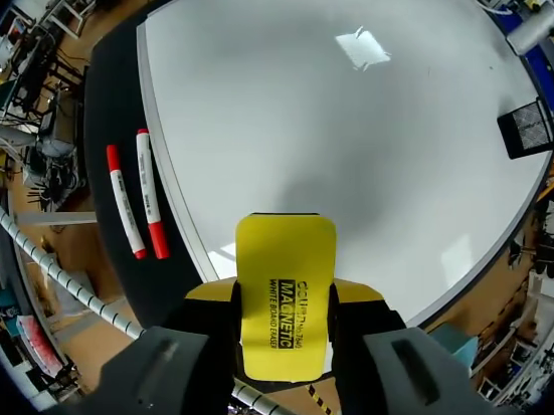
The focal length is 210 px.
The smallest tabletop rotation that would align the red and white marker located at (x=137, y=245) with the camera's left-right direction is 65 deg.
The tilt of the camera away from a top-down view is 3 deg.
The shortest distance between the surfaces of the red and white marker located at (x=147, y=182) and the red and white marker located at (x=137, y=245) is 1.4 centimeters.
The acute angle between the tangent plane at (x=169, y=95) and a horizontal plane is 0 deg.
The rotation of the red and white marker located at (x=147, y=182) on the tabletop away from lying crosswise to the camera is 75 deg.
